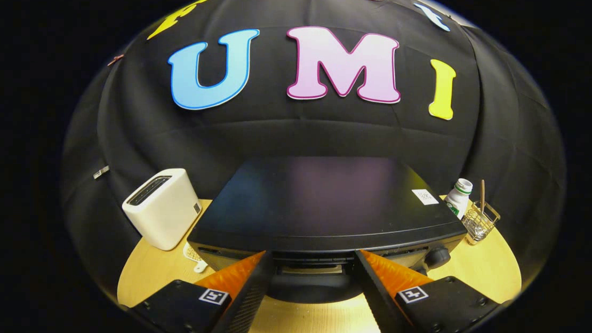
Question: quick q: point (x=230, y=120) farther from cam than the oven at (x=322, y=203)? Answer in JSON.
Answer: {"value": true}

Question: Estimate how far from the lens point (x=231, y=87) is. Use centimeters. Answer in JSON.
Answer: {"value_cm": 45.2}

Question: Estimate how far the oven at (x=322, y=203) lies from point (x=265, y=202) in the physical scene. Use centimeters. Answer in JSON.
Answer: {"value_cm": 6.8}

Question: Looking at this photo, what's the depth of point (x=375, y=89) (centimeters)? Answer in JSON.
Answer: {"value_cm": 45.4}

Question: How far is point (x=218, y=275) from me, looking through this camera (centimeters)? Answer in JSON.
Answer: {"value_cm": 8.9}

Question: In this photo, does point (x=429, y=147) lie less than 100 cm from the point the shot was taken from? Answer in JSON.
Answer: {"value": true}

